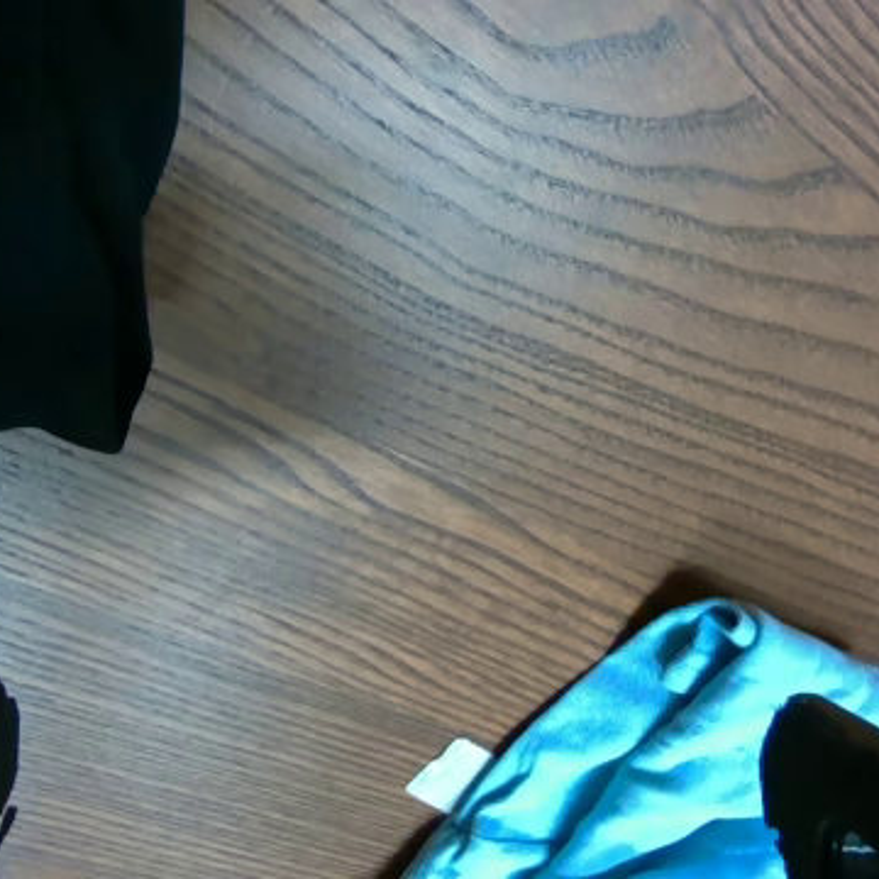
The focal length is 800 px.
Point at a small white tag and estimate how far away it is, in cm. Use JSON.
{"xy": [438, 784], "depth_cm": 25.6}
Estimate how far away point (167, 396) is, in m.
0.187
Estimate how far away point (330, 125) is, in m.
0.171
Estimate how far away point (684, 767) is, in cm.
25.2
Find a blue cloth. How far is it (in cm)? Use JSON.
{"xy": [618, 794], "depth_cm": 25.2}
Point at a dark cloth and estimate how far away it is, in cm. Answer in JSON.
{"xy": [10, 94], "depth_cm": 10.2}
